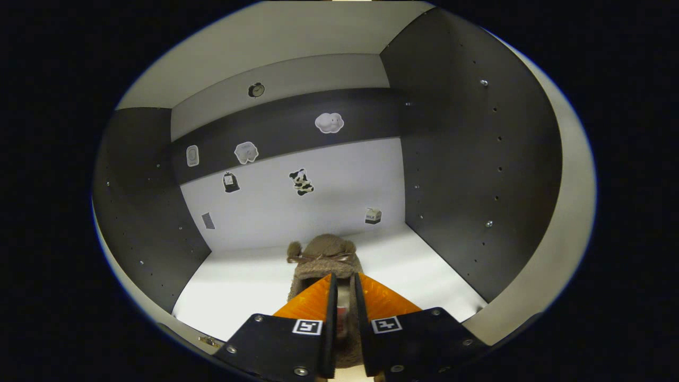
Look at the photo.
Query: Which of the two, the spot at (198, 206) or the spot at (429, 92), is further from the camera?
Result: spot at (198, 206)
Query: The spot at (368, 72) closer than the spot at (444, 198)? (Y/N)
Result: N
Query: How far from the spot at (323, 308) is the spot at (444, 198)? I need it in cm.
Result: 21.6
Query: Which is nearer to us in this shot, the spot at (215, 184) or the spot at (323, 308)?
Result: spot at (323, 308)
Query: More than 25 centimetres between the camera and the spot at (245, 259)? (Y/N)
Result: Y
